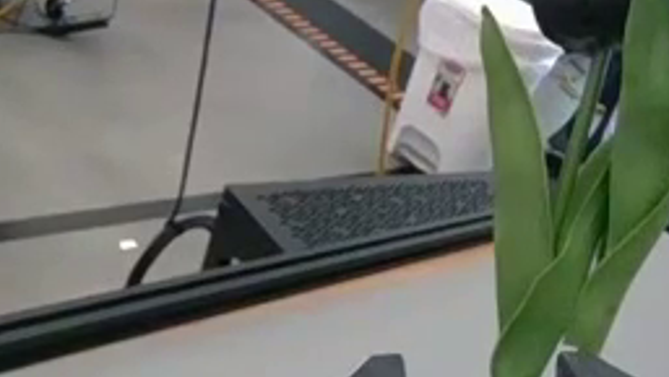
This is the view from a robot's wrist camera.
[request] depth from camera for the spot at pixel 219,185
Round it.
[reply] 8 ft
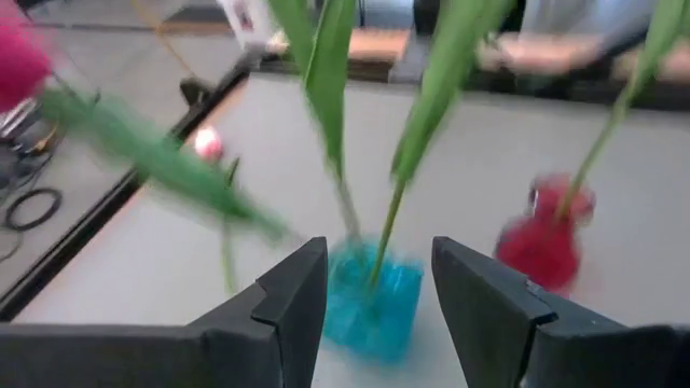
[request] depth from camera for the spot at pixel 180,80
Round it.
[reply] 8 ft
